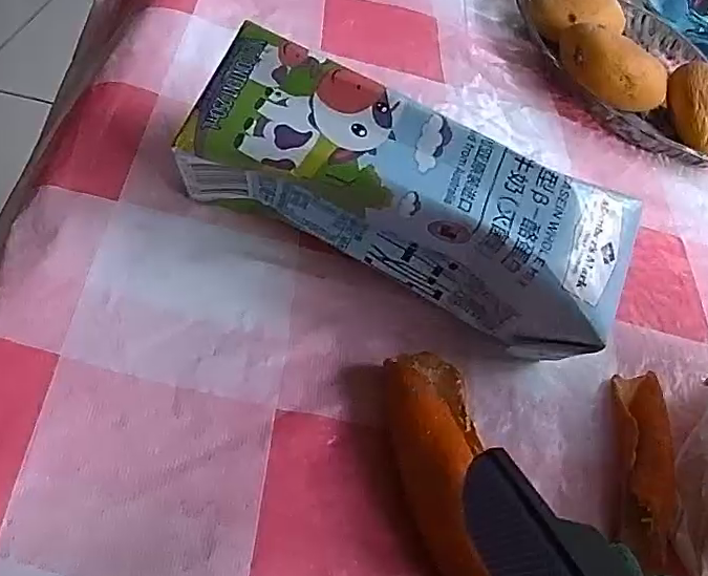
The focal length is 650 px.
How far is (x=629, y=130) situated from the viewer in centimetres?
28.8

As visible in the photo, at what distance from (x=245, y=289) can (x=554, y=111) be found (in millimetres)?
184

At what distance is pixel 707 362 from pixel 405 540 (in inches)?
5.74

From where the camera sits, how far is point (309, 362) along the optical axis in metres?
0.172

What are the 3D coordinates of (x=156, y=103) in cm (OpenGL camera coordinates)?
(-6.7, 6.5, -21.3)

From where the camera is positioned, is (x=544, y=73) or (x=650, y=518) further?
(x=544, y=73)

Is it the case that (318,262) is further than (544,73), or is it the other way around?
(544,73)

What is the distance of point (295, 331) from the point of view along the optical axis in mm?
176

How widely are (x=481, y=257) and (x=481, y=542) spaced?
0.075 m

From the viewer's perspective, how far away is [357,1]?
0.295m

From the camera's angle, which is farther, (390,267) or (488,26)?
(488,26)

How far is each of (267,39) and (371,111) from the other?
0.035m

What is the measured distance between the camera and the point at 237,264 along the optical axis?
0.183 meters

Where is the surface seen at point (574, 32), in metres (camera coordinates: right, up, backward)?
(0.111, 0.119, -0.282)

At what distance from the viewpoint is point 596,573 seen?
79mm

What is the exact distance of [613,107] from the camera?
0.286 m

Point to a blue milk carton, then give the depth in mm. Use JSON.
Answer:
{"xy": [415, 201], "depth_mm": 152}

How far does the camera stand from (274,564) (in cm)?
13.7

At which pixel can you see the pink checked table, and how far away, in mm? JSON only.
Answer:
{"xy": [163, 431], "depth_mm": 147}
